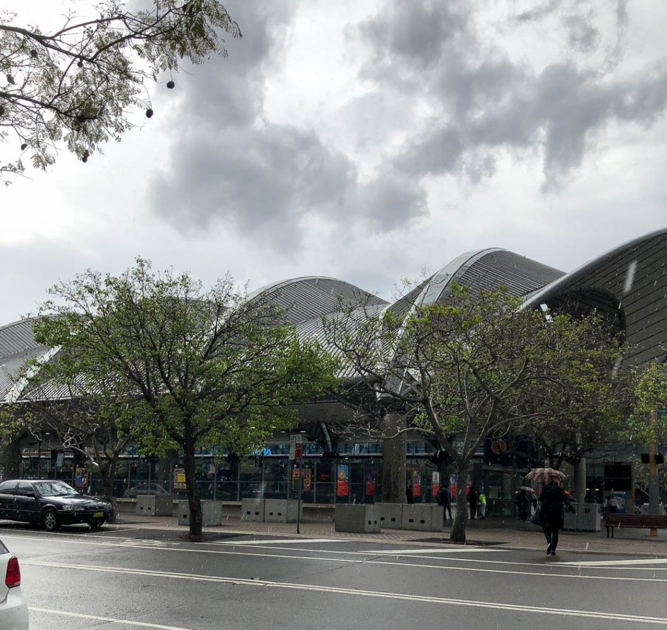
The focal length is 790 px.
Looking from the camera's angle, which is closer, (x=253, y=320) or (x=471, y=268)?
(x=253, y=320)

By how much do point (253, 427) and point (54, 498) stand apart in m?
6.60

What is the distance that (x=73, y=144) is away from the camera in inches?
325

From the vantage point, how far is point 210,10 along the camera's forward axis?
7402mm

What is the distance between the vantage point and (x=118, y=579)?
40.2ft

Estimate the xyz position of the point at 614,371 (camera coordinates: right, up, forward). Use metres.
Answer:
(11.77, -2.37, 32.88)

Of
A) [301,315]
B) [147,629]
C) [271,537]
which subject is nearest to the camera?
[147,629]

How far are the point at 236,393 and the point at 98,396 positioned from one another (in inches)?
285

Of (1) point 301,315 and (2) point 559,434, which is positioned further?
(1) point 301,315

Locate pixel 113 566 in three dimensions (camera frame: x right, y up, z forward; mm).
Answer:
(-3955, -4523, 14125)

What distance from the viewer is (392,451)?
30.6 metres

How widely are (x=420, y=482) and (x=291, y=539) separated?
13993 mm

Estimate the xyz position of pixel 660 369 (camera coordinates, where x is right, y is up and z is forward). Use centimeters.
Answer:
(1227, -205, 2944)

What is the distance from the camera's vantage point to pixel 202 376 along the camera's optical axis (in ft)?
73.0

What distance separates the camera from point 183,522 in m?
26.9

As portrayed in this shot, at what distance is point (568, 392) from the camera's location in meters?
22.2

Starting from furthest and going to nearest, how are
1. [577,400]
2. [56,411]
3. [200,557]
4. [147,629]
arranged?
[56,411], [577,400], [200,557], [147,629]

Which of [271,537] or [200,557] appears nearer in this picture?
[200,557]

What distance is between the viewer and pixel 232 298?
23656 millimetres

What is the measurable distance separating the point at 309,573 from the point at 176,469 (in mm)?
26983

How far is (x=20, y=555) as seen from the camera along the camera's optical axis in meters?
16.1

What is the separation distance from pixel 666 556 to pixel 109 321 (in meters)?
15.7

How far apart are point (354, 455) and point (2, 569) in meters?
31.2
